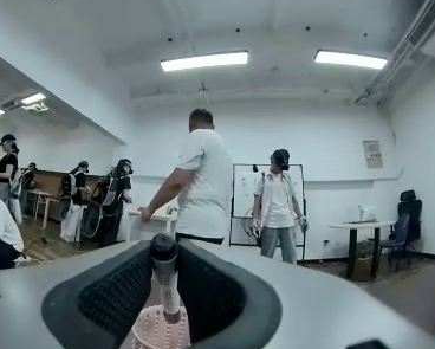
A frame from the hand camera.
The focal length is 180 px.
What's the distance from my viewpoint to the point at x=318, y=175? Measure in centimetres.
323.5 centimetres
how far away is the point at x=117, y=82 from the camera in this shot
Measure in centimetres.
284.6 centimetres
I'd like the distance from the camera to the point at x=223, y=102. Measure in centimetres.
361.3 centimetres
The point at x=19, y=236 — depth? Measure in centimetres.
96.3 centimetres
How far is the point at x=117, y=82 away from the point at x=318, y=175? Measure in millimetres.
4211 millimetres
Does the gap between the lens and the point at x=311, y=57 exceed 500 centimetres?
no
